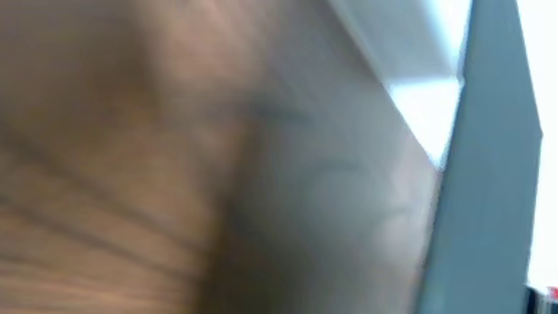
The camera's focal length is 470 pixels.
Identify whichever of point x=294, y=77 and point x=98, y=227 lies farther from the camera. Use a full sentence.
Out of point x=294, y=77 and point x=98, y=227, the one further from the camera is point x=294, y=77.

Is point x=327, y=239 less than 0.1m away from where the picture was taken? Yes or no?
no

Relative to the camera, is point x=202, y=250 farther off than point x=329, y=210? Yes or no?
no

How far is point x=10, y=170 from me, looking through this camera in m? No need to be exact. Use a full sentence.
In camera coordinates, point x=10, y=170 has a depth of 0.12m.

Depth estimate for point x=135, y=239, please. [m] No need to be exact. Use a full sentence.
The depth of point x=135, y=239 is 0.15m.

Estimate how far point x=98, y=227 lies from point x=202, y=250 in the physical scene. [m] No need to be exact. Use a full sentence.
Going straight from point x=202, y=250 to point x=98, y=227 covers 0.05m.

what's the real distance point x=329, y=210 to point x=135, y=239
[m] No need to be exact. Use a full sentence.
A string stretched from point x=329, y=210 to point x=135, y=239 would measure 0.15m.

